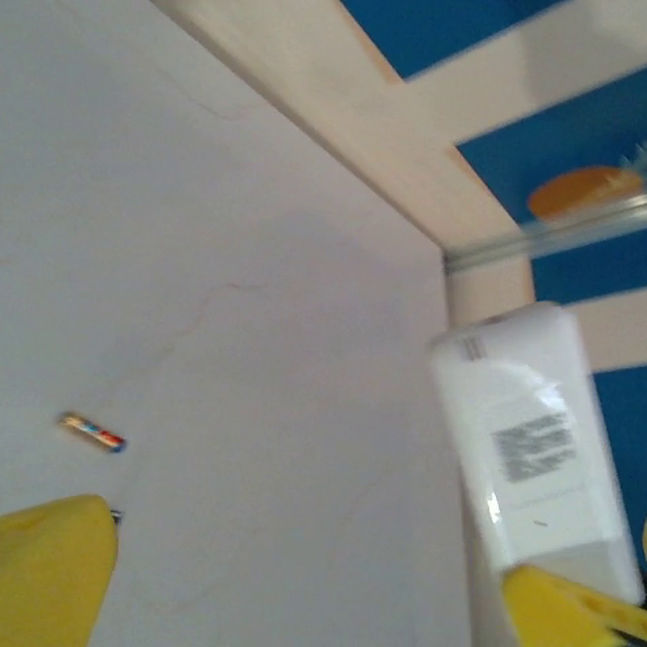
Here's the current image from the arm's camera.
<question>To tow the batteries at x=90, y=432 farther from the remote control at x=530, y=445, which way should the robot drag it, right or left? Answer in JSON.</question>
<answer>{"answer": "left"}</answer>
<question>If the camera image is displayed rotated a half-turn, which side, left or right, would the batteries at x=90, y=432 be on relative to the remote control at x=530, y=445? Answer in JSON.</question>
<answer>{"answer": "right"}</answer>
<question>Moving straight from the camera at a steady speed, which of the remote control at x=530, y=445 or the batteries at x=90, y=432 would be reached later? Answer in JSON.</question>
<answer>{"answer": "the batteries"}</answer>
